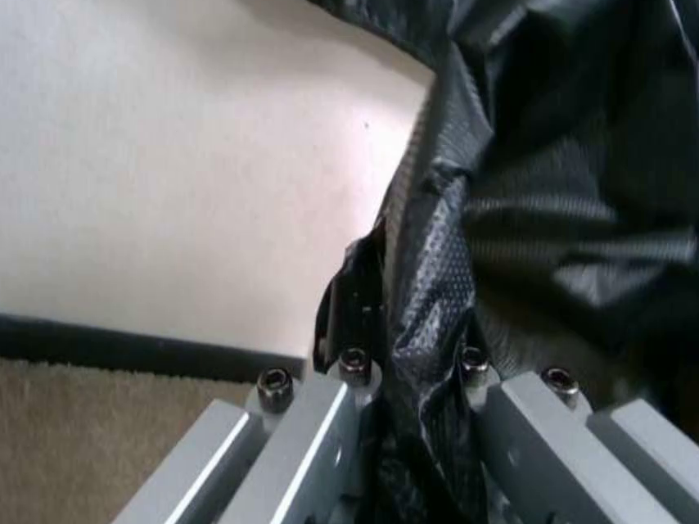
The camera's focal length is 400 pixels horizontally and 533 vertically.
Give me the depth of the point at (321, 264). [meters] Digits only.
0.457
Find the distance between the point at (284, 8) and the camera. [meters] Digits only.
0.291
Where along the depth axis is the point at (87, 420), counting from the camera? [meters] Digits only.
0.449
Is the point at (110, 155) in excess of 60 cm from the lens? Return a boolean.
false
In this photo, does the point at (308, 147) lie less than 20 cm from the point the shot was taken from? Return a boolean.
false
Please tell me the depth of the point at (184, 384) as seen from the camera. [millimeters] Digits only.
529
